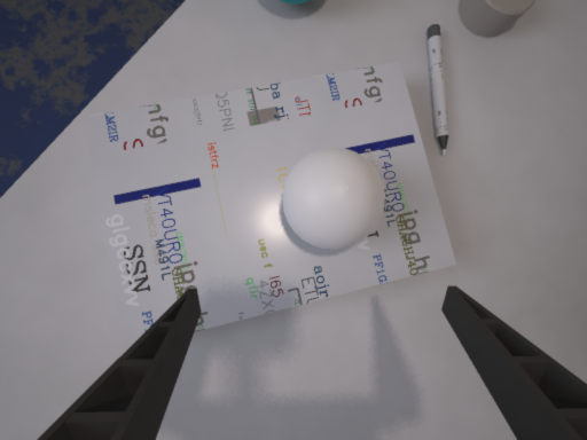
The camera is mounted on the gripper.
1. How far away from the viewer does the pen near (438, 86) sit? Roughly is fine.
23 cm, roughly.
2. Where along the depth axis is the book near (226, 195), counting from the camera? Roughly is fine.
19 cm from the camera.
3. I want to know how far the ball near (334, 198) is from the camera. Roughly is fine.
Somewhere near 14 cm.
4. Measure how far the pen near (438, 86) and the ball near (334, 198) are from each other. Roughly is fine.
Around 17 cm.
